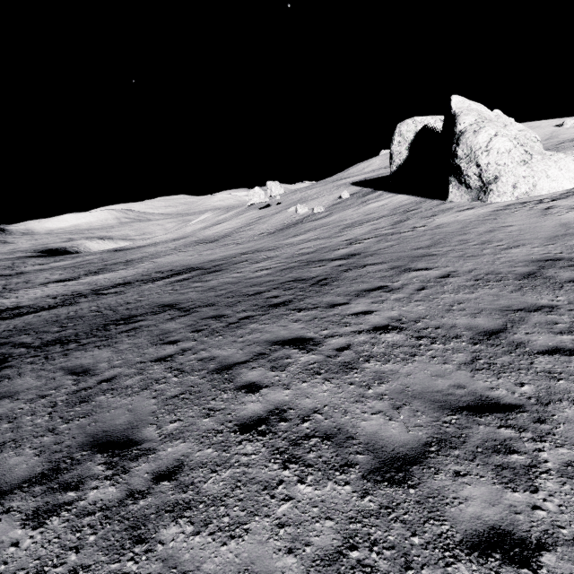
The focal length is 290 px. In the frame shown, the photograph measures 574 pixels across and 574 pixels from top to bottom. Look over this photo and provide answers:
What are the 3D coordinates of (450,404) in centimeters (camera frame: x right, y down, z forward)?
(255, 184, 447)

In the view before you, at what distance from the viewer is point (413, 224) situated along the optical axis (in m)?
18.6

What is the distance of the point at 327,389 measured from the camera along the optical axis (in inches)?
209

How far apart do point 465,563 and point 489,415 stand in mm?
2128

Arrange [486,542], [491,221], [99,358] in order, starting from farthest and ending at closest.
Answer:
1. [491,221]
2. [99,358]
3. [486,542]

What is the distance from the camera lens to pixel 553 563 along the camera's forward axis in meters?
2.52

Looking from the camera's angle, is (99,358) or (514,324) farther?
(99,358)

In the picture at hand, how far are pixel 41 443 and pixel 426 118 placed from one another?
1422 inches

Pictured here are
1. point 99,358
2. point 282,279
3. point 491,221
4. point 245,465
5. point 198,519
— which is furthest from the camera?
point 491,221

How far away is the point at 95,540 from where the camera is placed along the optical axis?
3289 millimetres

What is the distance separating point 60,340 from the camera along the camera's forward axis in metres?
11.2

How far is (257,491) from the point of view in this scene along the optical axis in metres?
3.58

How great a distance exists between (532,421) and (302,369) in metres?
3.71

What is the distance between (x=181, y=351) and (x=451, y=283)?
8443mm

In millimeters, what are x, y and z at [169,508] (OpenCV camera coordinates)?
(-1436, 2724, 3521)

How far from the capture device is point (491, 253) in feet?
36.4

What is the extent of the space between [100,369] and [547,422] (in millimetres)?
9377

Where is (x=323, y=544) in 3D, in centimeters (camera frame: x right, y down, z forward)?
(37, 262, 291)

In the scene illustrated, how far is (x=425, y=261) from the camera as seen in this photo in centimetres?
1166

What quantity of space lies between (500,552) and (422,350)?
3666 millimetres

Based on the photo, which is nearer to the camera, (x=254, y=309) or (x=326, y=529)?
(x=326, y=529)

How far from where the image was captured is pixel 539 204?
15.7 m

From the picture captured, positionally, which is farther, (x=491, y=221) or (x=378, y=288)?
(x=491, y=221)
